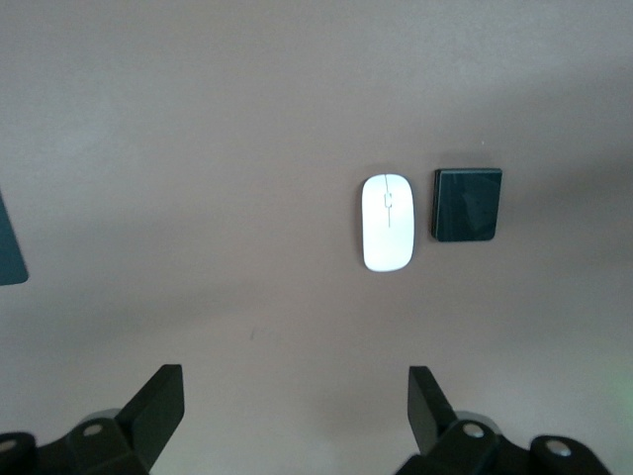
1. Check whether the camera can see a mouse. Write 1 for yes and 0 for no.
1
2. Say the depth of the point at (x=484, y=89). I need it in m. Digits only.
0.412
3. Tell me the distance from the viewpoint to the point at (x=492, y=283). I need it in m. Digits only.
0.476
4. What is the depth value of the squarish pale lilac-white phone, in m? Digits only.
No squarish pale lilac-white phone in this image.
